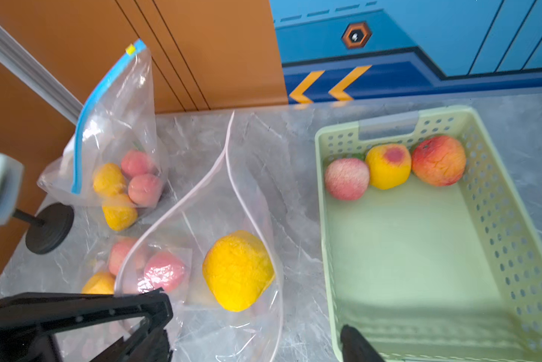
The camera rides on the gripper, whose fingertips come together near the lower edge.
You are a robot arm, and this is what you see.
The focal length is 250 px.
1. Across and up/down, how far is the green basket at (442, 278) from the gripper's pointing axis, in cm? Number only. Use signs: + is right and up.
(24.5, -14.8)
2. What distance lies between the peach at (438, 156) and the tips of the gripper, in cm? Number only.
37.1
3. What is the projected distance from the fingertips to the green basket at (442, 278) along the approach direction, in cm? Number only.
19.0
